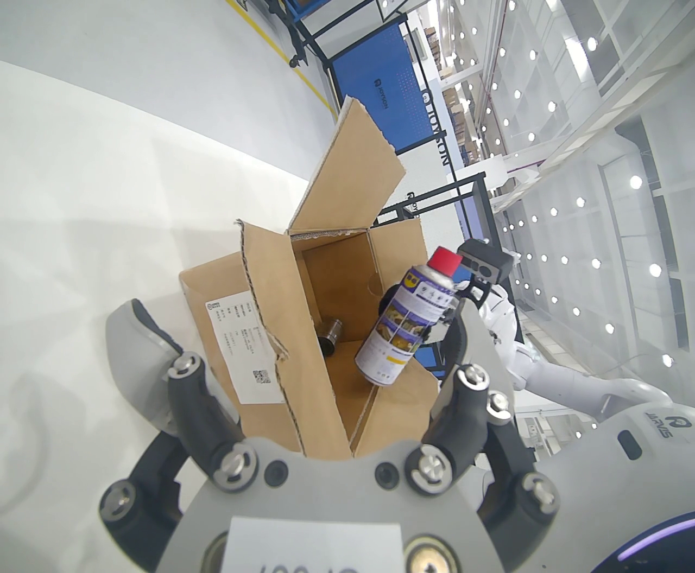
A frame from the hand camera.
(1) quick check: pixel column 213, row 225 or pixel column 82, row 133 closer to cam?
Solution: pixel column 82, row 133
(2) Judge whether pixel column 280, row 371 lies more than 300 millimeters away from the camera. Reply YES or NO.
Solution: NO
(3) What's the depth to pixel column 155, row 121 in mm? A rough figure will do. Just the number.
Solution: 317
